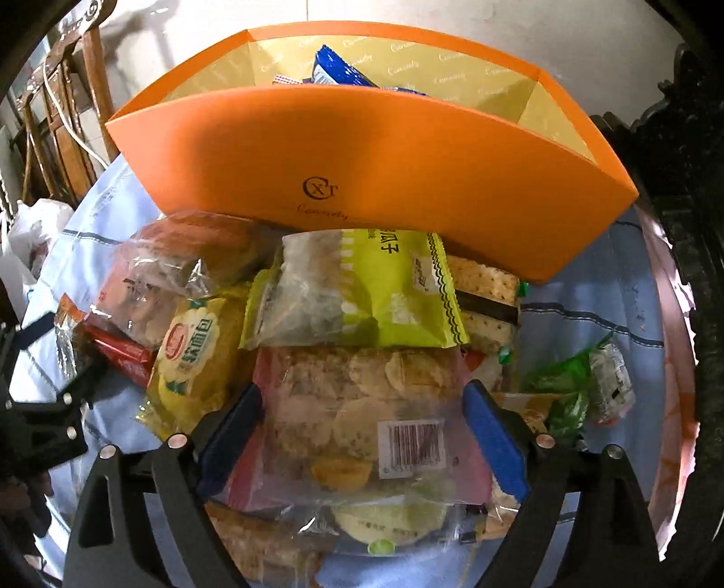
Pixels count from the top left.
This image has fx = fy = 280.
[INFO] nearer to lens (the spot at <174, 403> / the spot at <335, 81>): the spot at <174, 403>
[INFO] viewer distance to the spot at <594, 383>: 14 cm
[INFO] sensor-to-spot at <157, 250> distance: 13 cm
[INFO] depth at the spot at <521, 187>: 11 cm
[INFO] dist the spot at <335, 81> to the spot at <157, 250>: 17 cm
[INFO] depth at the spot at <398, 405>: 11 cm
